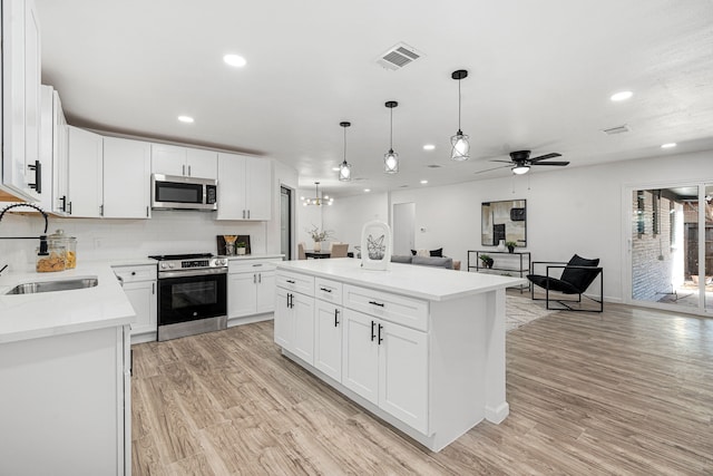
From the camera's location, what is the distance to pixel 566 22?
196 centimetres

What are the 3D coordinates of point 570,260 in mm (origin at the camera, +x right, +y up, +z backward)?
(3898, -405, -6129)

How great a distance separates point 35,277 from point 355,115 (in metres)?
2.99

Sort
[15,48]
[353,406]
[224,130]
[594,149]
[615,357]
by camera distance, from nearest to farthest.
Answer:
[15,48], [353,406], [615,357], [224,130], [594,149]

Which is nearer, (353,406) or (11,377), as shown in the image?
(11,377)

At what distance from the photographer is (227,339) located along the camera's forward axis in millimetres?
3959

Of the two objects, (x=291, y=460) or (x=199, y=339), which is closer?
(x=291, y=460)

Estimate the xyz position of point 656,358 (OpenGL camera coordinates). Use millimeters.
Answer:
(2989, -1198, -3357)

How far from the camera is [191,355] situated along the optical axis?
3.47 meters

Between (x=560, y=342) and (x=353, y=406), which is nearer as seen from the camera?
(x=353, y=406)

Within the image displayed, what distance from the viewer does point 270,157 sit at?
5.36 m

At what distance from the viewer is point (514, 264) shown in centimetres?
743

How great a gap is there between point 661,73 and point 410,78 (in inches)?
74.9

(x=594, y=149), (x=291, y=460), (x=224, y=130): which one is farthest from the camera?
(x=594, y=149)

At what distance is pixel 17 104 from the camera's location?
116cm

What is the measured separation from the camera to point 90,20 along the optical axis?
1.95 metres

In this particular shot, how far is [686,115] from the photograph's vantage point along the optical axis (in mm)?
3480

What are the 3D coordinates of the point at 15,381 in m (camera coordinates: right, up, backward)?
(-1.17, -0.49, -1.16)

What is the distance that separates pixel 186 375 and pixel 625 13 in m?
4.04

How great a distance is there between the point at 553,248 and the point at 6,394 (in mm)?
7651

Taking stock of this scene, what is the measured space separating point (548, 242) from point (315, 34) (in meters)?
6.48

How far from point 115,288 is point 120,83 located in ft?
5.85

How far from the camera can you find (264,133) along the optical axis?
4113 mm
